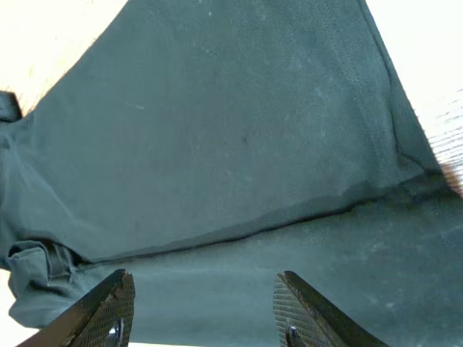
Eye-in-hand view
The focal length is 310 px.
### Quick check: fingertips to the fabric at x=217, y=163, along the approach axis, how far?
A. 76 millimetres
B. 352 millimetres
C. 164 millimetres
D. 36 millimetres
C.

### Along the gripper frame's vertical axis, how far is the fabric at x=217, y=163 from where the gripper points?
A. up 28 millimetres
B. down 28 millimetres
B.

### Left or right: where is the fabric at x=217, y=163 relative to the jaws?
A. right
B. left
A.

